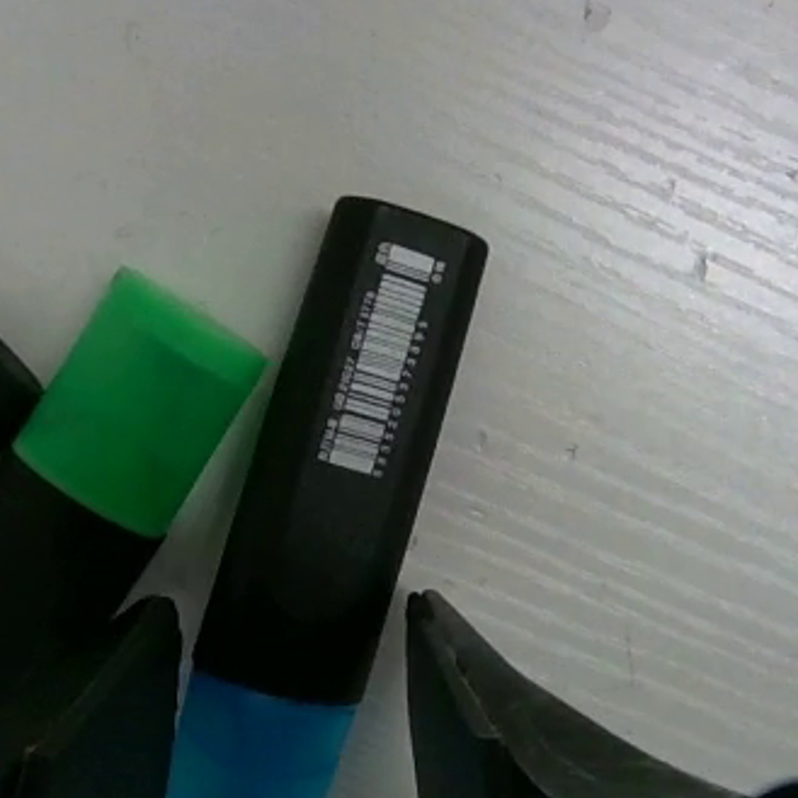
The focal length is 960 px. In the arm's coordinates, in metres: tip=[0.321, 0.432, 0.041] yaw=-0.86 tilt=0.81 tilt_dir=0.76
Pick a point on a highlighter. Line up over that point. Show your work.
Highlighter: pixel (360, 396)
Where the gripper would land: (291, 613)
Gap right in the picture ≈ 0.011 m
Gap up in the picture ≈ 0.033 m
Picture right, in the arm's axes = (cos(yaw), sin(yaw)) = (cos(-0.86), sin(-0.86)) = (0.652, -0.758)
Picture up, in the arm's axes = (-sin(yaw), cos(yaw)) = (0.758, 0.652)
Move = gap right × picture right + gap up × picture up = 0.011 × (0.652, -0.758) + 0.033 × (0.758, 0.652) = (0.032, 0.013) m
New position = tip + move = (0.321, 0.432) + (0.032, 0.013) = (0.353, 0.445) m
Distance to move = √(0.032² + 0.013²) = 0.035 m
Lined up before moving (within 0.02 m)? 0.035 ≥ 0.02, so no
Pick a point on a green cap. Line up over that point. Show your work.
Green cap: pixel (129, 423)
Where the gripper would land: (291, 613)
Gap right in the picture ≈ -0.022 m
Gap up in the picture ≈ 0.030 m
Picture right, in the arm's axes = (cos(yaw), sin(yaw)) = (cos(-0.86), sin(-0.86)) = (0.652, -0.758)
Picture up, in the arm's axes = (-sin(yaw), cos(yaw)) = (0.758, 0.652)
Move = gap right × picture right + gap up × picture up = -0.022 × (0.652, -0.758) + 0.030 × (0.758, 0.652) = (0.008, 0.036) m
New position = tip + move = (0.321, 0.432) + (0.008, 0.036) = (0.329, 0.468) m
Distance to move = √(0.008² + 0.036²) = 0.037 m
Lined up before moving (within 0.02 m)? 0.037 ≥ 0.02, so no
